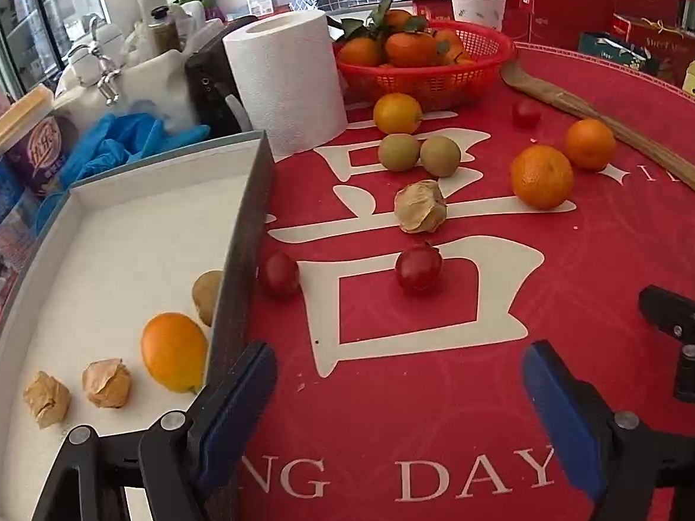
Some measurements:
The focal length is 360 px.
Q1. In the camera image, which way does the gripper travel when it goes straight from the cherry tomato located at (419, 265) over to the smaller orange located at (590, 140): left or right?
(A) right
(B) left
A1. A

Q2. Suppose the arm on whichever side of the frame is closer handles the smaller orange located at (590, 140). Is that the right-side arm?
(A) yes
(B) no
A2. A

Q3. To widen the gap between the red tomato located at (527, 111) and the cherry tomato located at (419, 265), which way in the picture should the red tomato located at (527, 111) be slid, left or right?
(A) right
(B) left
A3. A

Q4. To slide the white tray located at (123, 252) to the nearest side edge of the photo, which way should it move, right or left?
(A) left
(B) right
A4. A

